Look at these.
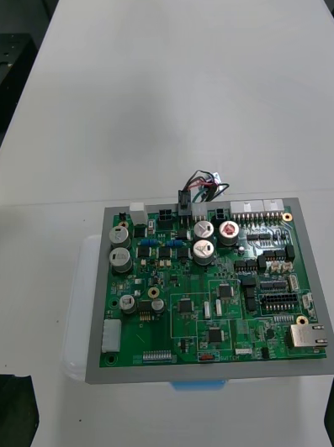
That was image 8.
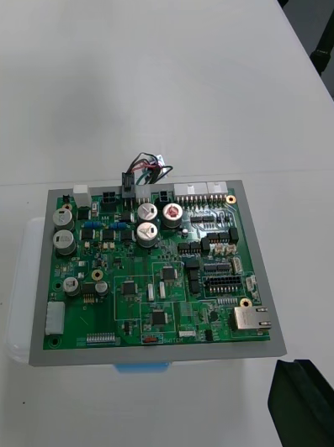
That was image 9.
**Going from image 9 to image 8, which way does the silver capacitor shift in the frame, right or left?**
Right.

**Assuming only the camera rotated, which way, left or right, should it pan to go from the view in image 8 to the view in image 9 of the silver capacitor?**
Right.

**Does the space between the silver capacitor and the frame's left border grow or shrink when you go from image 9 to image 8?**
Grow.

